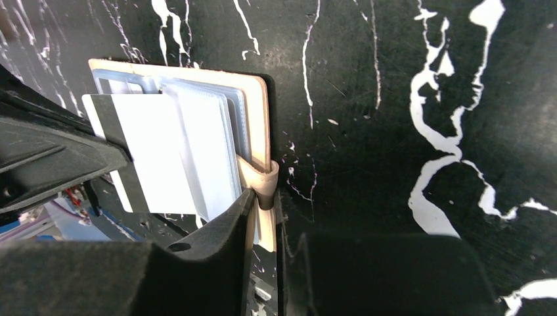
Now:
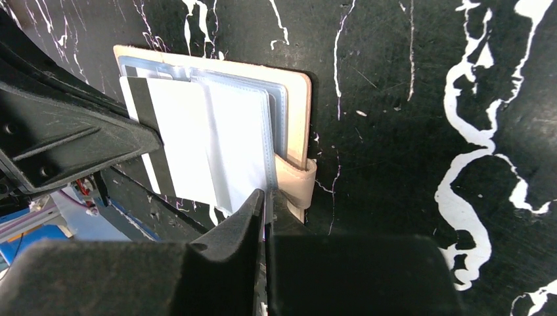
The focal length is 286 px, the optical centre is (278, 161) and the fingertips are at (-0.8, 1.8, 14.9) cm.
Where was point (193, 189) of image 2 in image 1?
[168, 203]
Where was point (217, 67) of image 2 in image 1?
[183, 75]
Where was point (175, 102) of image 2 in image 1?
[142, 115]
